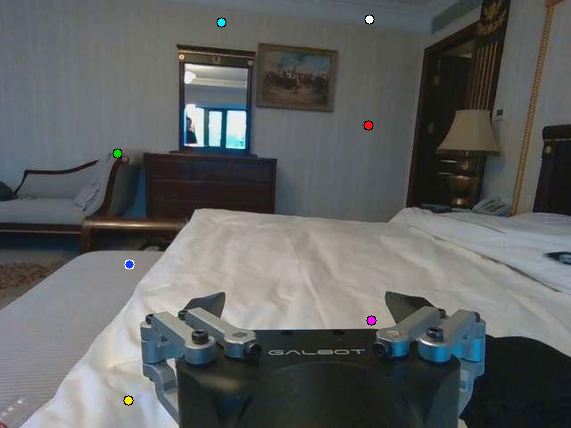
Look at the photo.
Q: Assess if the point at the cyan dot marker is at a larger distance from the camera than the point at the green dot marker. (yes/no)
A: Yes
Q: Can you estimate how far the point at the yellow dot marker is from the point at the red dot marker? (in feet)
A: 12.2 ft
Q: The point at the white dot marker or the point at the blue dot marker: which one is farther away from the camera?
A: The point at the white dot marker
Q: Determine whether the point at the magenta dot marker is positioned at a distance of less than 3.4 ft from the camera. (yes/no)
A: Yes
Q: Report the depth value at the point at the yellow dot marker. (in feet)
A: 1.4 ft
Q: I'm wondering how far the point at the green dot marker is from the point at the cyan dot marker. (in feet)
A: 5.3 ft
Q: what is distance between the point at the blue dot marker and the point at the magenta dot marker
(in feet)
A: 3.7 ft
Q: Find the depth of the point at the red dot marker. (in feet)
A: 12.4 ft
